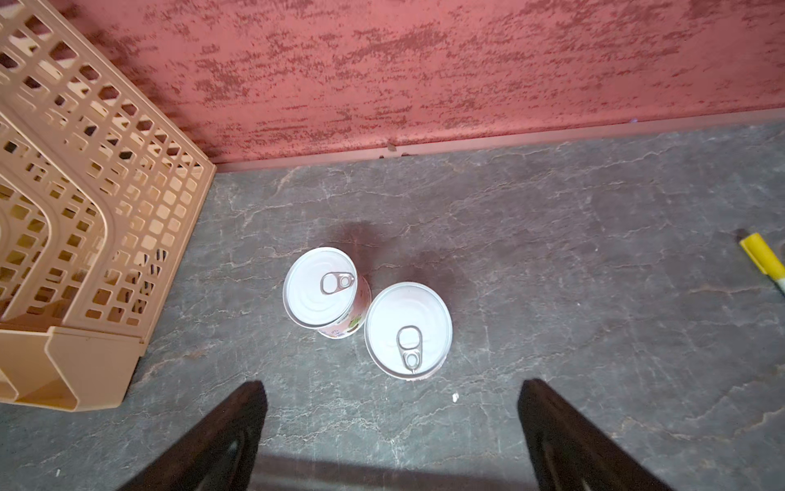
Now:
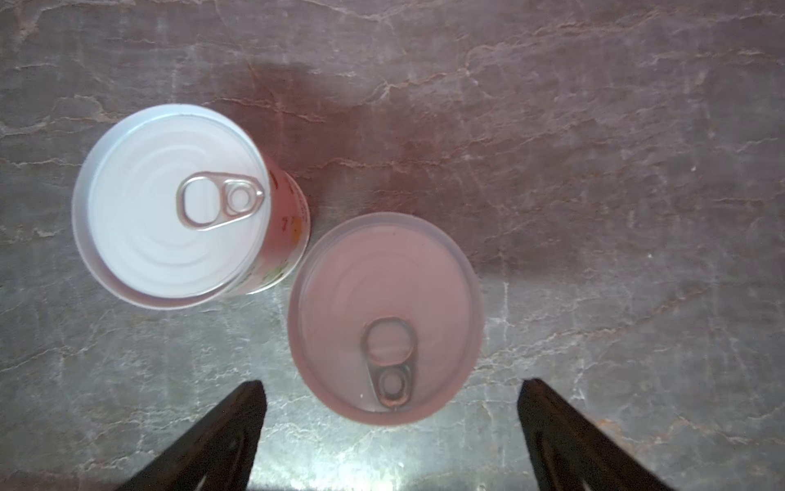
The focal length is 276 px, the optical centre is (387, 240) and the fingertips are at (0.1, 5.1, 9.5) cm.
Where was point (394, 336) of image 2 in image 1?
[411, 335]
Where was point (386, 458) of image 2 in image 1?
[420, 443]
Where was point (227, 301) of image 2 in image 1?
[328, 343]
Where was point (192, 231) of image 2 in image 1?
[325, 296]
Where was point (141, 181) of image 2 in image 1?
[307, 277]
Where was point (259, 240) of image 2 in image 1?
[353, 298]
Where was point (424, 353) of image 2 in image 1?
[426, 343]
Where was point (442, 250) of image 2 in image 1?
[431, 297]
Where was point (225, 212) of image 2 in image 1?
[338, 287]
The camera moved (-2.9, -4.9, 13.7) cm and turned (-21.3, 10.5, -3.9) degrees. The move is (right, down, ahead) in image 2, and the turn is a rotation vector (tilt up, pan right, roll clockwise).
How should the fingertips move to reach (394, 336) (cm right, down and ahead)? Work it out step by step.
In image 1: (411, 335)
Lens distortion: small
With the camera's turn undone = (411, 335) rotated by (21.3, -10.5, 3.9) degrees = (357, 228)
Disparity in y = 228 - 336 = -108 px
Pixels from centre = 228 - 240 = -12 px
Depth = (focal length * move down - pixels from centre * move ahead) / disparity = (276 * (-4.9) - (-12) * 13.7) / (-108) = (-1352.4 - (-164.4)) / (-108) = -1188 / (-108) = 11.0 cm
Right of the camera: about 0.3 cm
Down from the camera: about 3.6 cm
From the fingertips = (right, down, depth) - fingertips = (0.3, 3.6, 11.0) - (0.1, 5.1, 9.5) = (0.2, -1.5, 1.5) cm
Would the fingertips close on that exact spot? no
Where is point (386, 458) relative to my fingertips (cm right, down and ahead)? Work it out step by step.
In image 1: (420, 443)
Lens distortion: small
With the camera's turn undone = (420, 443) rotated by (21.3, -10.5, 3.9) degrees = (359, 314)
Disparity in y = 314 - 458 = -144 px
Pixels from centre = 314 - 240 = 74 px
Depth = (focal length * move down - pixels from centre * move ahead) / disparity = (276 * (-4.9) - 74 * 13.7) / (-144) = (-1352.4 - 1013.8) / (-144) = -2366.2 / (-144) = 16.4 cm
Right of the camera: about -0.1 cm
Down from the camera: about 12.1 cm
From the fingertips = (right, down, depth) - fingertips = (-0.1, 12.1, 16.4) - (0.1, 5.1, 9.5) = (-0.2, 7.0, 6.9) cm
Would the fingertips close on that exact spot? no
